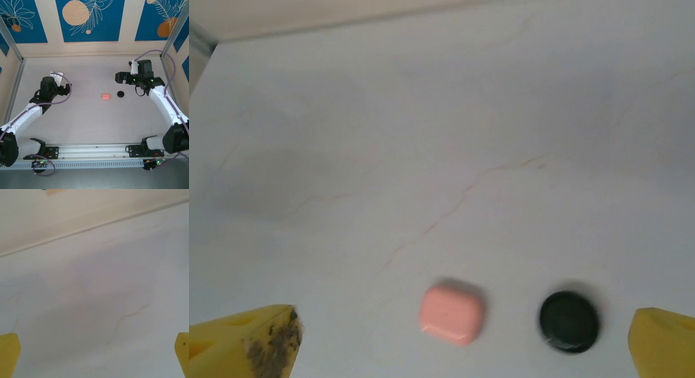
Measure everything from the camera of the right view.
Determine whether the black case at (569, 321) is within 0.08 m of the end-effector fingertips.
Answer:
no
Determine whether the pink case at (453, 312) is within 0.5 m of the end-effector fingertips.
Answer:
yes
